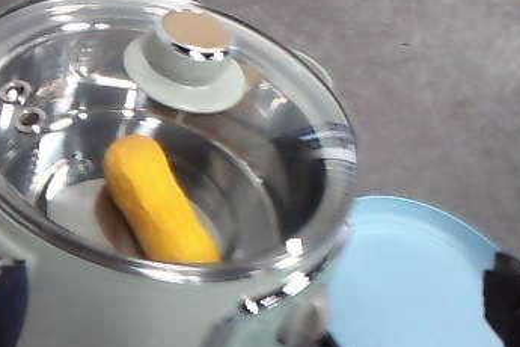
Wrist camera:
How far must I translate sideways so my jaws align with the plate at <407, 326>, in millimeters? Number only. Count right as positive. 109
How far should the hand move laterally to line up with the lid at <70, 71>, in millimeters? Number only. Use signs: + is right. -124
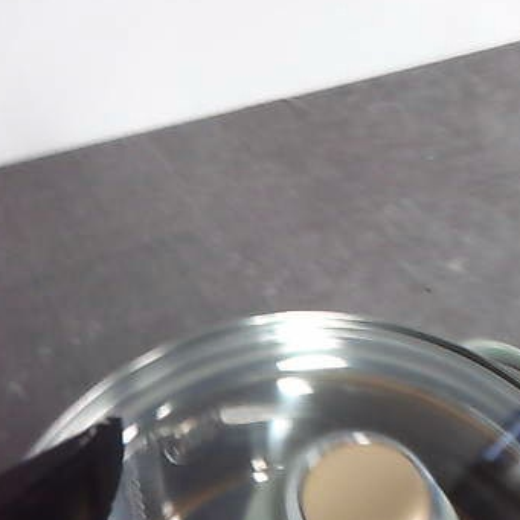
How far must I translate sideways so my jaws align with the lid at <223, 409>, in millimeters? Number only. Count right as positive. -59
